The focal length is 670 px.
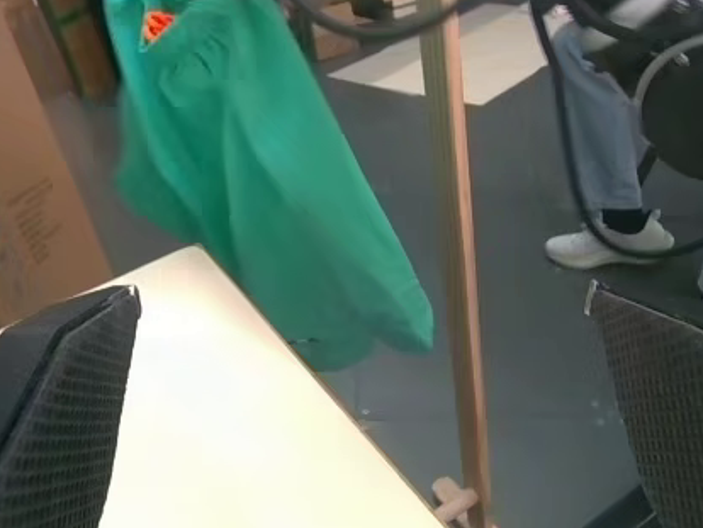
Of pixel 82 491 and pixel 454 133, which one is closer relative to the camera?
pixel 82 491

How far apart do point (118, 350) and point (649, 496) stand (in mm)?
76

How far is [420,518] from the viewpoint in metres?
0.313

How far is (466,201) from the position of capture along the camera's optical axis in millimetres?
785

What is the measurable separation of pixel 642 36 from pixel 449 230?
54.3 centimetres

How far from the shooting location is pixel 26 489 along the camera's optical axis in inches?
2.51

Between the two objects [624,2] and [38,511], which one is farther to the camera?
[624,2]

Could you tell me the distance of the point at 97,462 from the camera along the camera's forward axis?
83 mm

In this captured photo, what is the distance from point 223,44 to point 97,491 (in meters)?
0.409

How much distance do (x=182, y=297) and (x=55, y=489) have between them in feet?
1.395

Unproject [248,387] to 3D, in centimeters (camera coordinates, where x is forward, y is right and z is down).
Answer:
(40.0, -6.2, 7.4)

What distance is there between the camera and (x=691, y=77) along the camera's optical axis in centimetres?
26.2

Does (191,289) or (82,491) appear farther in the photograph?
(191,289)

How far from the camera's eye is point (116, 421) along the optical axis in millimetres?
94

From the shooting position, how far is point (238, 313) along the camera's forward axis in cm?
46.2

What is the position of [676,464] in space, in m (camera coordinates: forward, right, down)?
(0.085, 0.040, 0.025)

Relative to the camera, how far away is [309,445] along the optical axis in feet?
1.175

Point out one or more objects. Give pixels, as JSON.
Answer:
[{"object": "teal-green shorts", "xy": [252, 175]}]
